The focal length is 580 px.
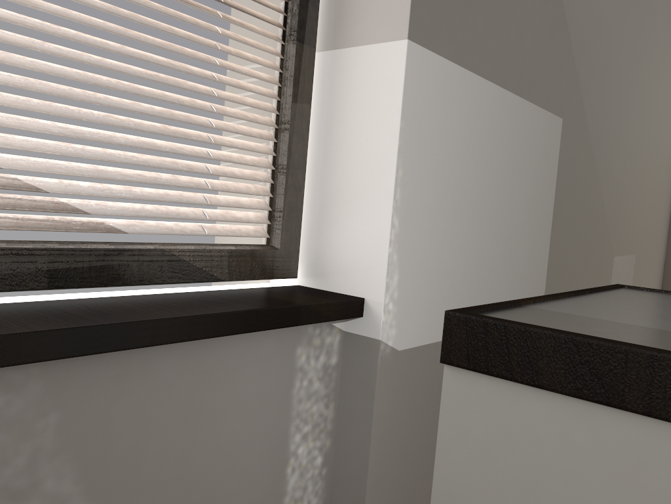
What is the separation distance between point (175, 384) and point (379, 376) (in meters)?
0.53

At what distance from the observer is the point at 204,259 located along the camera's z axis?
4.31 ft

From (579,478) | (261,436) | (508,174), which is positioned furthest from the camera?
(508,174)

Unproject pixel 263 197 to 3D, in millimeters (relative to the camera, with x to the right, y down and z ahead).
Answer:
(-209, -158, 1681)

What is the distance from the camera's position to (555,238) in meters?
2.30

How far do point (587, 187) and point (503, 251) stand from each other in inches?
34.1

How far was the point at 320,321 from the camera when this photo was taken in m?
1.32

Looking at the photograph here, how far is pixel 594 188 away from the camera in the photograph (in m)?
2.61

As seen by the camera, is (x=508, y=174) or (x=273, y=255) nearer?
(x=273, y=255)

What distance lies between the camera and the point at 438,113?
4.97 ft

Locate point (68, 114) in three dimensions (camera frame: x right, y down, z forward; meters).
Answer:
(-0.49, -0.25, 1.08)

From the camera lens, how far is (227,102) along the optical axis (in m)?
1.78

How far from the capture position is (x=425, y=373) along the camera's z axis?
1609mm

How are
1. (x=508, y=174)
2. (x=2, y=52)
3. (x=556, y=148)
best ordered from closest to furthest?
(x=2, y=52)
(x=508, y=174)
(x=556, y=148)

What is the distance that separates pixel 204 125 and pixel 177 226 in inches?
9.3

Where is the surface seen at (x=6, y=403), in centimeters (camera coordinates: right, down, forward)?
(-49, 23, 87)

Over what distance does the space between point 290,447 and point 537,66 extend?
1.48 metres

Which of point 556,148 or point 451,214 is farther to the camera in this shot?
point 556,148

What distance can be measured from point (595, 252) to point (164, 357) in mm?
2274

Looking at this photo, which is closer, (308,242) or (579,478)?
(579,478)

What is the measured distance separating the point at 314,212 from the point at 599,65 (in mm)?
1654

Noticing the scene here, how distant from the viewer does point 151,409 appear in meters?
1.07

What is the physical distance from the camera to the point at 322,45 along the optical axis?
1538 millimetres
